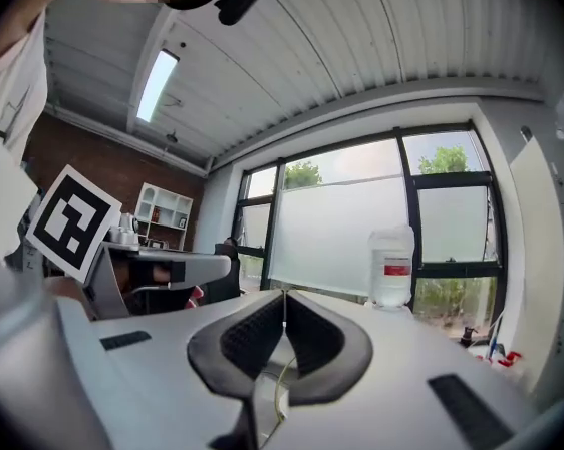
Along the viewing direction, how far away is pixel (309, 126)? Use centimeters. That's 169.3 centimeters.
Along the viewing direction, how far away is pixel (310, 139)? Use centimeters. That's 180.4 centimeters.
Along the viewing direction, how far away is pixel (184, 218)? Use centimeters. That's 280.6 centimeters.
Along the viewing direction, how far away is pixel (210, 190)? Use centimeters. That's 309.0 centimeters.
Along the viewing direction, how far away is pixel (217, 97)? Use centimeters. That's 150.3 centimeters.
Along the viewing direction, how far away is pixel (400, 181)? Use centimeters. That's 127.1 centimeters.
